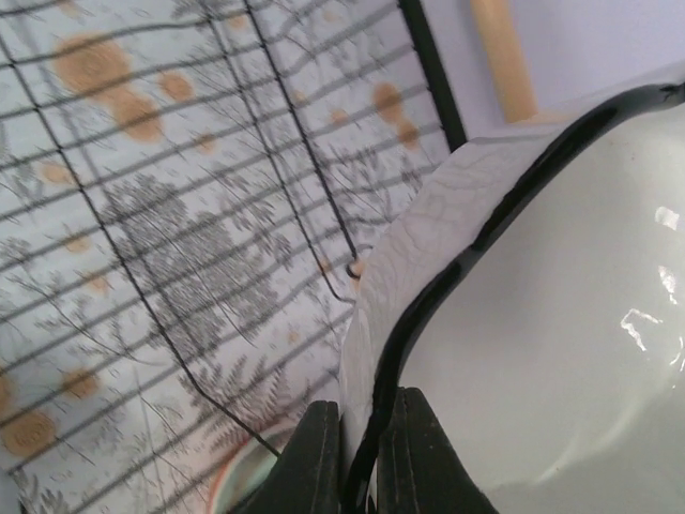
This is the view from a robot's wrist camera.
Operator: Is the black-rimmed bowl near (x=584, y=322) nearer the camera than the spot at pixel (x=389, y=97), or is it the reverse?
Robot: The black-rimmed bowl near (x=584, y=322).
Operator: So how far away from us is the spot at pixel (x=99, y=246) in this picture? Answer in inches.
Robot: 12.3 inches.
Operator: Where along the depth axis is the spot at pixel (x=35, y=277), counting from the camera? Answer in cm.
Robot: 29.0 centimeters.
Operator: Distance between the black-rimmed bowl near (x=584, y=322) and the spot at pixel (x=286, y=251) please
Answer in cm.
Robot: 26.7 centimeters.
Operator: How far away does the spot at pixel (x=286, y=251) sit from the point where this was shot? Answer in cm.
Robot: 39.4 centimeters.
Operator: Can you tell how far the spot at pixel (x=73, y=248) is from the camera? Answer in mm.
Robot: 303 millimeters.
